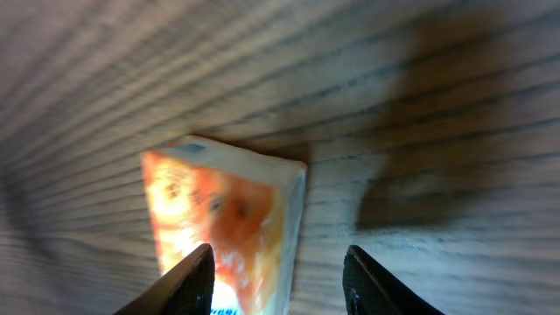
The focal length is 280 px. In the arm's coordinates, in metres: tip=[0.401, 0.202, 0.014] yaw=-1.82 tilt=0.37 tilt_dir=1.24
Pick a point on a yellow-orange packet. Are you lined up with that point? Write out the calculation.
Yellow-orange packet: pixel (224, 191)
Going straight down, the gripper lands at: (276, 260)
Error right in the picture ≈ -0.018 m
Error up in the picture ≈ 0.023 m
Picture right, in the arm's axes = (cos(yaw), sin(yaw)) = (cos(-1.82), sin(-1.82)) = (-0.247, -0.969)
Picture up, in the arm's axes = (-sin(yaw), cos(yaw)) = (0.969, -0.247)
Move = error right * picture right + error up * picture up = -0.018 * (-0.247, -0.969) + 0.023 * (0.969, -0.247) = (0.027, 0.012) m
Target = tip + move = (0.401, 0.202) + (0.027, 0.012) = (0.428, 0.214) m
Length of the move = sqrt(0.027^2 + 0.012^2) = 0.030 m
Lined up (within 0.02 m)? 0.030 >= 0.02, so no
